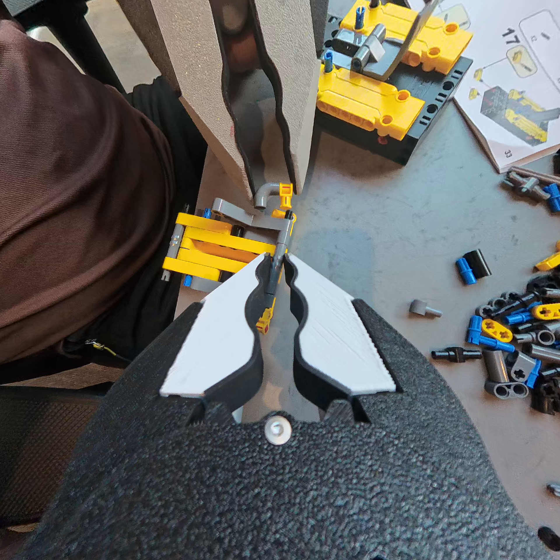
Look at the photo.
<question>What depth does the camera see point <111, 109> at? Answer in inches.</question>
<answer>Point <111, 109> sits about 9.8 inches away.</answer>
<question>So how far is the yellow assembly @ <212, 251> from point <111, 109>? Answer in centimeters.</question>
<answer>It comes to 22.7 centimeters.</answer>
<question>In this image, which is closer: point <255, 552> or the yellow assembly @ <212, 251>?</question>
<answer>Pretty sure it's point <255, 552>.</answer>
